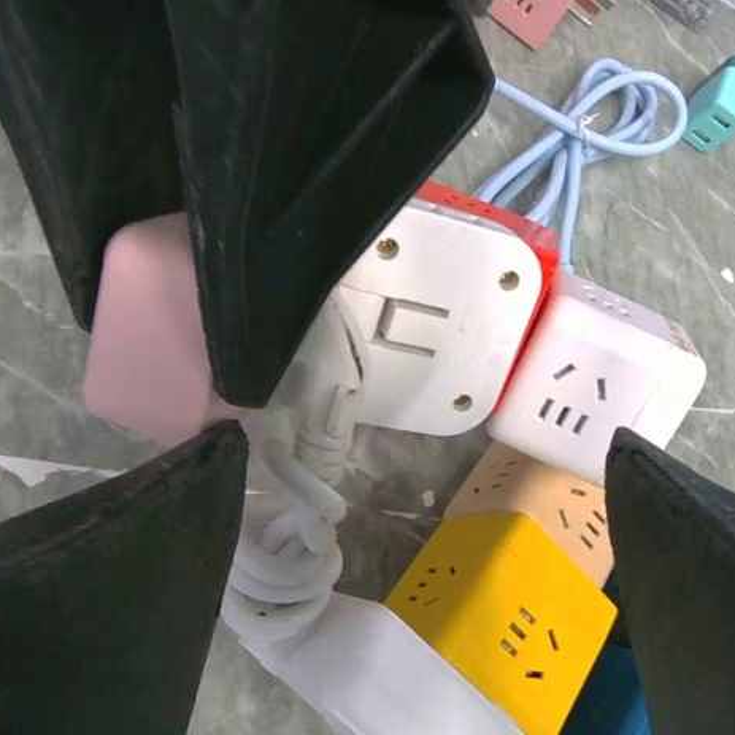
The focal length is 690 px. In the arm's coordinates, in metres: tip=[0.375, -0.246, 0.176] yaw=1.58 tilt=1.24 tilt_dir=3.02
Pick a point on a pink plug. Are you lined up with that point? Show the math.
Pink plug: at (148, 373)
Going straight down, the gripper lands at: (308, 511)
Offset right in the image ≈ -0.056 m
Offset up in the image ≈ 0.007 m
Image right, in the arm's axes = (cos(yaw), sin(yaw)) = (cos(1.58), sin(1.58)) = (-0.009, 1.000)
Image up, in the arm's axes = (-sin(yaw), cos(yaw)) = (-1.000, -0.009)
Move = offset right * image right + offset up * image up = -0.056 * (-0.009, 1.000) + 0.007 * (-1.000, -0.009) = (-0.006, -0.056) m
New position = tip + move = (0.375, -0.246) + (-0.006, -0.056) = (0.369, -0.302) m
Length of the move = sqrt((-0.006)^2 + (-0.056)^2) = 0.056 m
Lined up (within 0.02 m)? 0.056 >= 0.02, so no
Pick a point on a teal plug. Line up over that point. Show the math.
Teal plug: at (723, 100)
Going straight down, the gripper lands at: (308, 511)
Offset right in the image ≈ 0.224 m
Offset up in the image ≈ 0.249 m
Image right, in the arm's axes = (cos(yaw), sin(yaw)) = (cos(1.58), sin(1.58)) = (-0.009, 1.000)
Image up, in the arm's axes = (-sin(yaw), cos(yaw)) = (-1.000, -0.009)
Move = offset right * image right + offset up * image up = 0.224 * (-0.009, 1.000) + 0.249 * (-1.000, -0.009) = (-0.251, 0.222) m
New position = tip + move = (0.375, -0.246) + (-0.251, 0.222) = (0.124, -0.024) m
Length of the move = sqrt((-0.251)^2 + 0.222^2) = 0.335 m
Lined up already (within 0.02 m)? 0.335 >= 0.02, so no
